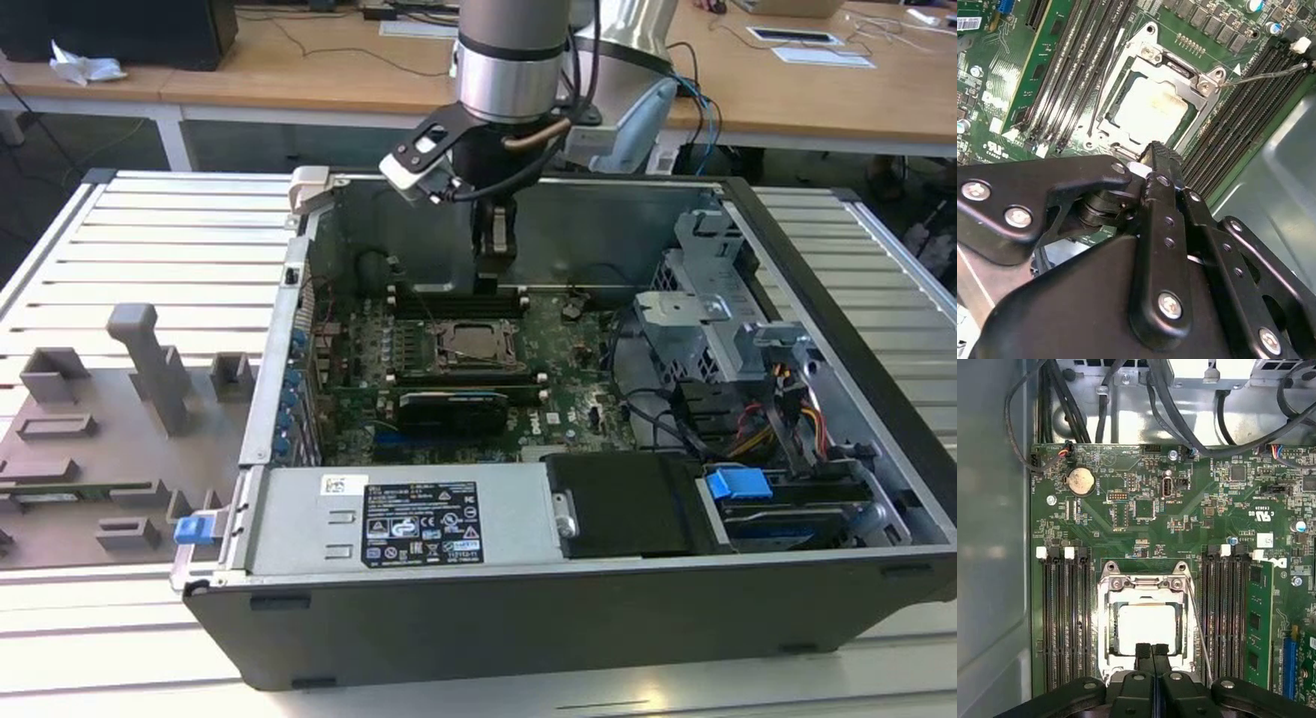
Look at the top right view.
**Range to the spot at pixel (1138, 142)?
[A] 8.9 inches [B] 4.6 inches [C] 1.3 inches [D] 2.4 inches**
A

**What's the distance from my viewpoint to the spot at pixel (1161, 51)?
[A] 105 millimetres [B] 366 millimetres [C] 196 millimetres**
C

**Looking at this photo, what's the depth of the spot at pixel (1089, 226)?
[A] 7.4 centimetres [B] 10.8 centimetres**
B

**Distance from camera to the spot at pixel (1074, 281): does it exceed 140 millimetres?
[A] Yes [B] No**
B

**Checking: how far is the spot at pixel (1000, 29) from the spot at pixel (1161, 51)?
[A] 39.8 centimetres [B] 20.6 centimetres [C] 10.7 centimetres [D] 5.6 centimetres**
C

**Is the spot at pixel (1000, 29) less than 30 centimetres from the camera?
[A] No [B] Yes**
B

